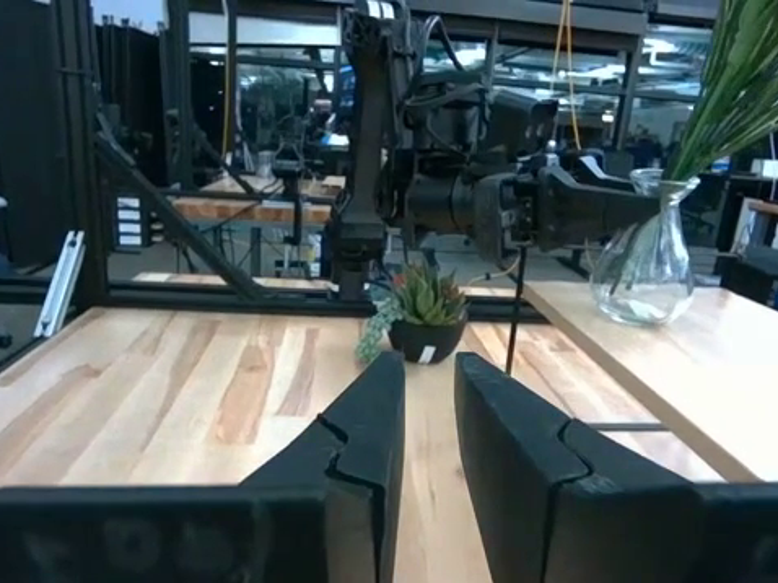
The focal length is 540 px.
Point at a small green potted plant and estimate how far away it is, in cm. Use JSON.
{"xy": [420, 315], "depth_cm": 59.5}
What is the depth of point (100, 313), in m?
0.714
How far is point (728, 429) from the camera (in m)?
0.242
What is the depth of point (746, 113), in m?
0.336
